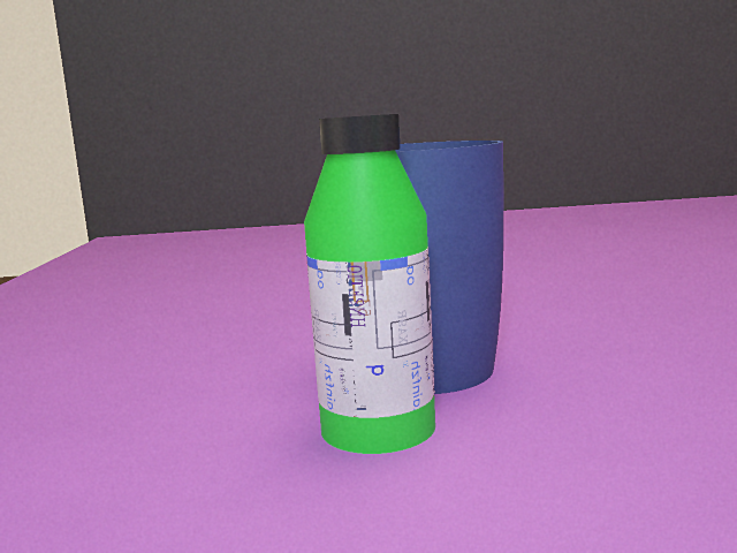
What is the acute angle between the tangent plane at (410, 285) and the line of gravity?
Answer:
0°
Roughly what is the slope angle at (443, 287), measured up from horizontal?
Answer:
87°
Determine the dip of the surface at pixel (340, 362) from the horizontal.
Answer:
90°
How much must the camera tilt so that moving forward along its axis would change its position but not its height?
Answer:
13°
